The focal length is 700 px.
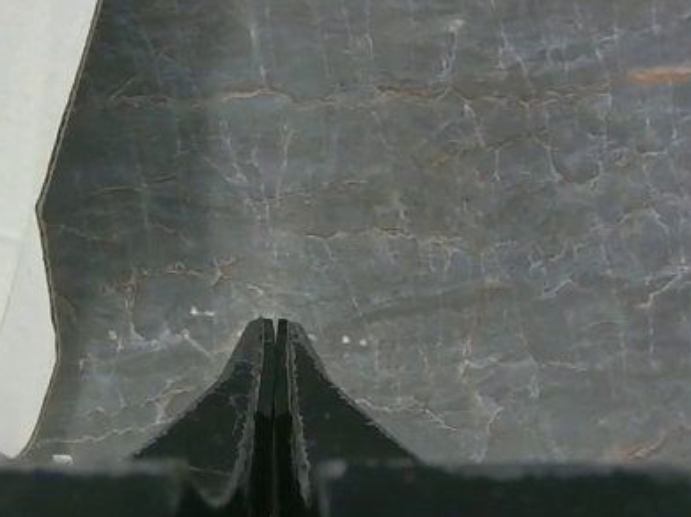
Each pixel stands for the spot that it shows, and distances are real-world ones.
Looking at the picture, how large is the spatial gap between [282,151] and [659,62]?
0.546ft

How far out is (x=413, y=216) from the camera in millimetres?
280

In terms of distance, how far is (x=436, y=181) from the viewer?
0.28 meters

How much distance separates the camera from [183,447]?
82 mm

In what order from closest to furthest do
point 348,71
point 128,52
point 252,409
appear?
point 252,409, point 128,52, point 348,71

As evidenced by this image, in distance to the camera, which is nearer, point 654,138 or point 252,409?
point 252,409

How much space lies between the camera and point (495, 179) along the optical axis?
0.29 metres

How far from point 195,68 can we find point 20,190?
0.09 m

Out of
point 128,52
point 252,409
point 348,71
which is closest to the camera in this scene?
point 252,409

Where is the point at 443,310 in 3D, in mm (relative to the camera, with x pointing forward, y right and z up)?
(288, 40, -21)

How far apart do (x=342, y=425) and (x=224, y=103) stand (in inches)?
7.42

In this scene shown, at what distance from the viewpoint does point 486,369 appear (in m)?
0.29

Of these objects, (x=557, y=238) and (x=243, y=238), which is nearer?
(x=243, y=238)

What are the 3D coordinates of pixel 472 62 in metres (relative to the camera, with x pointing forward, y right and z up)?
(0.280, 0.050, 0.078)

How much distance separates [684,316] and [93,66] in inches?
10.58

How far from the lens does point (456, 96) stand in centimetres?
28.0

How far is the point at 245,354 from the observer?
0.12 metres

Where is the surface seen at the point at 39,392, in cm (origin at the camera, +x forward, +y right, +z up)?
(19.5, -8.9, -3.9)

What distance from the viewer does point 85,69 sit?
0.24 m

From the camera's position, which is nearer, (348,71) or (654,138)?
(348,71)

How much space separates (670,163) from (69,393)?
26.5 cm

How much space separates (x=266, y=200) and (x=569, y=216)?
0.13 metres

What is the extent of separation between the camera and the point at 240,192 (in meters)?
0.26
